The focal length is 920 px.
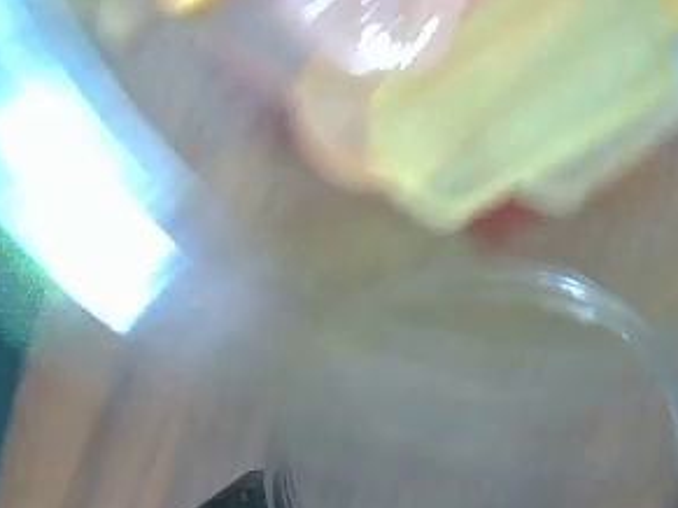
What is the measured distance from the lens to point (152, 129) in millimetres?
158

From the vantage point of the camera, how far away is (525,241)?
157mm

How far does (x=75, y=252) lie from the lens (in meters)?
0.165

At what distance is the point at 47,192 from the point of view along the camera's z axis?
164 millimetres

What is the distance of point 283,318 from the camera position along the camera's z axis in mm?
164

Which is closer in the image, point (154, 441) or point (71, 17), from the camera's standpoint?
point (71, 17)

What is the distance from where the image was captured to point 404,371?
6.29 inches

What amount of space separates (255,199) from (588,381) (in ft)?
0.215

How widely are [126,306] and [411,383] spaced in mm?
51

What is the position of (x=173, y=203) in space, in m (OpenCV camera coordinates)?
(-0.027, -0.008, 0.162)

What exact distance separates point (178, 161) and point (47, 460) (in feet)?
0.206

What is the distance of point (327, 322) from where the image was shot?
16.2cm

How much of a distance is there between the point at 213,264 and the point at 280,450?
1.37 inches

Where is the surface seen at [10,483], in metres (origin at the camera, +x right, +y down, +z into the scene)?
(-0.061, 0.043, 0.179)

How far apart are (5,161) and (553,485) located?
10.9cm

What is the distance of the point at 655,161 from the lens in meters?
0.153

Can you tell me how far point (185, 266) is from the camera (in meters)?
0.164

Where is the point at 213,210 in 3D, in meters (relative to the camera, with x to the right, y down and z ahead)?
(-0.020, -0.007, 0.161)

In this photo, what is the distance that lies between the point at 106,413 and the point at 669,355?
4.09 inches
